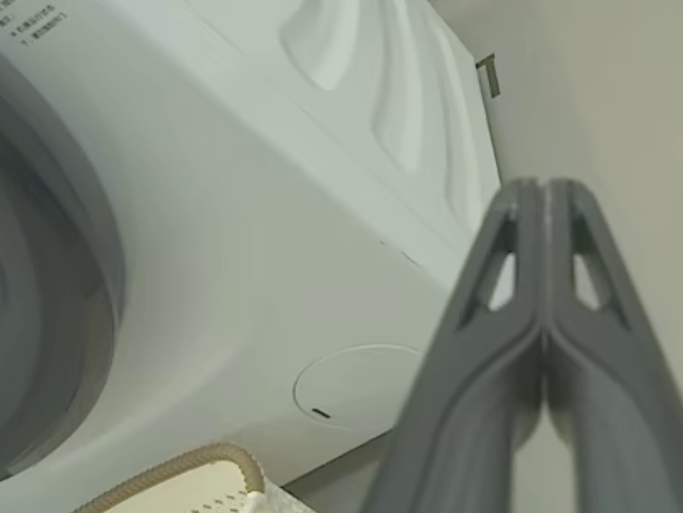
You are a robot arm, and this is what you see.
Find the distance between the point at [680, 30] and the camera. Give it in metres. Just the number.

0.805

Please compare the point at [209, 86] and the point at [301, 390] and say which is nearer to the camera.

point at [209, 86]

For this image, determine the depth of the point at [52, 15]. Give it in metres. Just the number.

0.452

